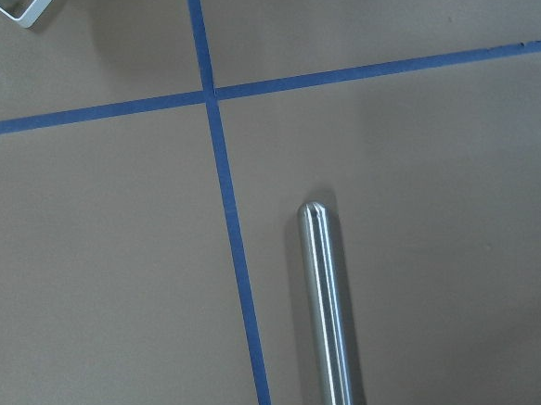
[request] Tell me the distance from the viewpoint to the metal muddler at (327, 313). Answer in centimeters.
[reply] around 33.5 centimetres
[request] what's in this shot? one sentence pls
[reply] A shiny metal rod with a rounded end lies on a plain grey-brown surface marked with crossing blue lines, with part of a pale object showing in the top left corner.
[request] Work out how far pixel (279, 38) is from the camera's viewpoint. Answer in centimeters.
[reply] around 34.6 centimetres
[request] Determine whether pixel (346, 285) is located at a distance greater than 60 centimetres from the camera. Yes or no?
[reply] no
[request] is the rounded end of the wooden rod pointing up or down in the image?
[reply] The rod looks like shiny metal, not wood, and its rounded end points up.
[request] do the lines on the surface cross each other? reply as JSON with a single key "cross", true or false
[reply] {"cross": true}
